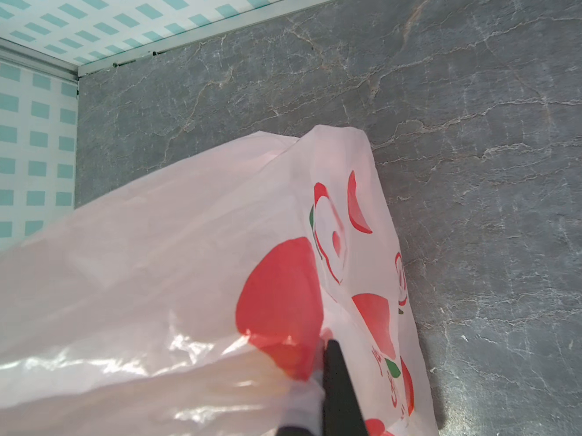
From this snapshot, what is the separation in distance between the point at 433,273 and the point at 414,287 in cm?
2.5

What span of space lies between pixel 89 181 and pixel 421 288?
0.664 m

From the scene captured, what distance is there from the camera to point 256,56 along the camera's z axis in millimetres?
417

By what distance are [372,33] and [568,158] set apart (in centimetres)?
23.6

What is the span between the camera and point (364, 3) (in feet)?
1.081

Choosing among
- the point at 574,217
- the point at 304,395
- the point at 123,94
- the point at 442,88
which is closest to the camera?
the point at 304,395

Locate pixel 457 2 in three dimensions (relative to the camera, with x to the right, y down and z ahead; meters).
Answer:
(0.175, -0.212, 0.276)

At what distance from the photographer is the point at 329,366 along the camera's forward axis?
0.077m

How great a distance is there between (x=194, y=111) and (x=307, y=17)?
22.6 centimetres

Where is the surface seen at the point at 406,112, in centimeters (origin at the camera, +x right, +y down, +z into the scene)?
(13.0, -11.1, 31.0)

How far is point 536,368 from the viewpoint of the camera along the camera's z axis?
258 millimetres

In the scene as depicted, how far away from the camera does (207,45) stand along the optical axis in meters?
0.466

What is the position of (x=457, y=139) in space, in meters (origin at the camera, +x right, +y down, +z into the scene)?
(0.173, -0.076, 0.284)

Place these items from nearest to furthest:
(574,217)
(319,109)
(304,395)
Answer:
(304,395), (574,217), (319,109)

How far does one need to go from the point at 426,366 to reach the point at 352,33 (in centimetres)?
36.6

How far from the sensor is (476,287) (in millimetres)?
282

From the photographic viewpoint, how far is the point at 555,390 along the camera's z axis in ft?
0.826

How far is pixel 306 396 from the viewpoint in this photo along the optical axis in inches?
2.87

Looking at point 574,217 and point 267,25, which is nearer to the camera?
point 574,217

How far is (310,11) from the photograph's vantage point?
368mm

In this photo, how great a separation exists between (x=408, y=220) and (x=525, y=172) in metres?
0.118

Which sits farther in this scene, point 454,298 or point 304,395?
point 454,298

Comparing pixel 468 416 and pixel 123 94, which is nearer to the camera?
pixel 468 416
